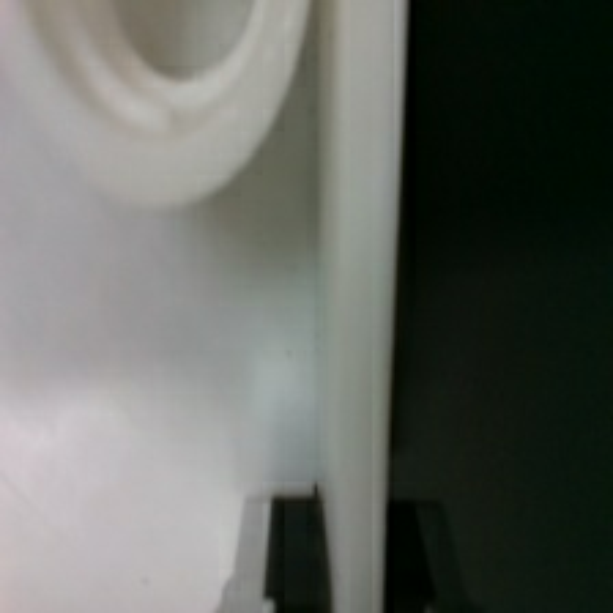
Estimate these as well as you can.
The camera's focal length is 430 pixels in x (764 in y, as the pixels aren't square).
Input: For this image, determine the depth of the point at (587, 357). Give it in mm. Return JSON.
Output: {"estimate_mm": 99}
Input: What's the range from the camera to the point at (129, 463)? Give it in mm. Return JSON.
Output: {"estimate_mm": 93}
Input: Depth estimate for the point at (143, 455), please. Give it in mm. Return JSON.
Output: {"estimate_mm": 93}
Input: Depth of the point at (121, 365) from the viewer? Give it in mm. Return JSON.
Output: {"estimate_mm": 89}
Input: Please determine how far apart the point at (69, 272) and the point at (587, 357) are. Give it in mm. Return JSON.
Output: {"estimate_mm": 111}
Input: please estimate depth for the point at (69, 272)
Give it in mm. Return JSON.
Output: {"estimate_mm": 84}
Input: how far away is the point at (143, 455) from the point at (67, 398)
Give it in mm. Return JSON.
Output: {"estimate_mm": 16}
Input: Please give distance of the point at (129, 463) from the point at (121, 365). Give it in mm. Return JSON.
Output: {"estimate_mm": 13}
